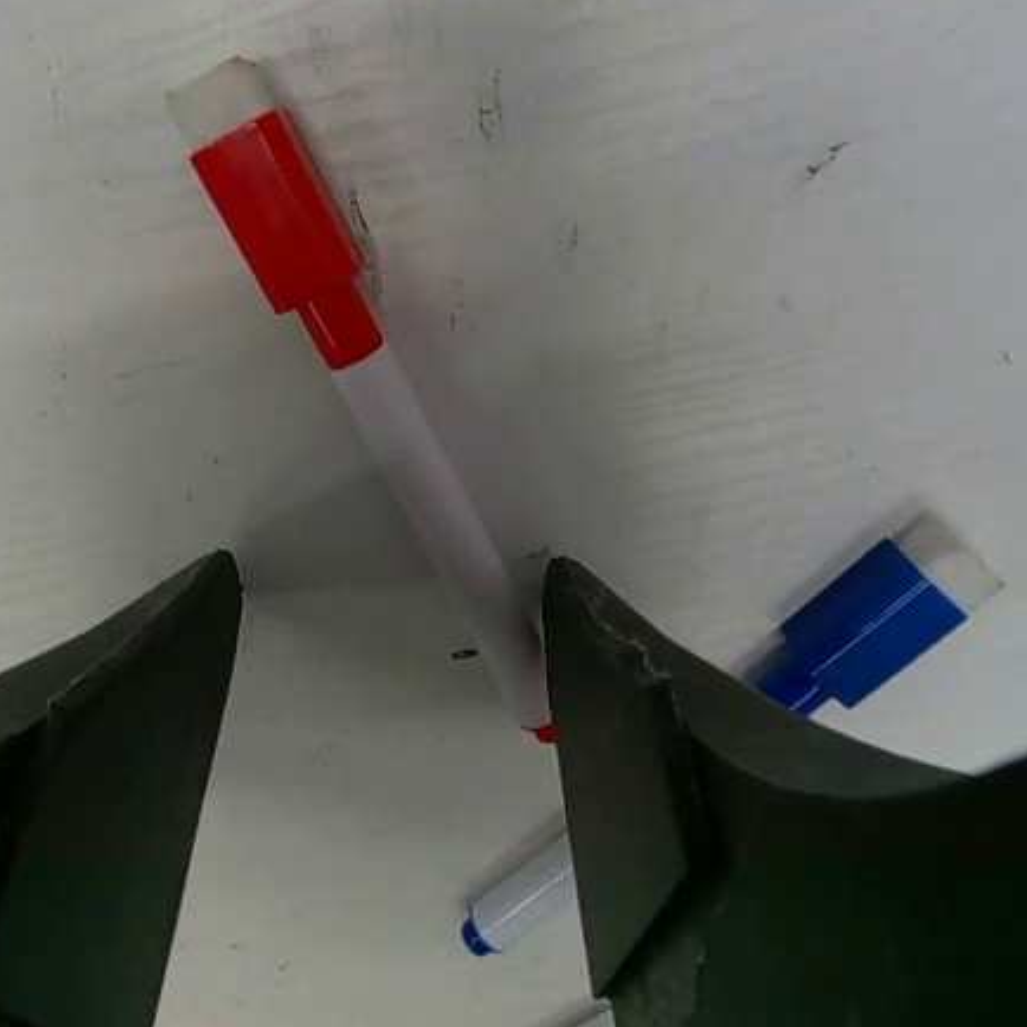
Can u tell how long the red pen cap at pixel (254,166) is
(Unit: metres)
roughly 0.043 metres
The red pen cap at pixel (254,166) — depth in metres?
roughly 0.117 metres
Next, the distance between the white barrel at pixel (375,391) and the red pen cap at pixel (254,166). (Unit: metres)
roughly 0.035 metres
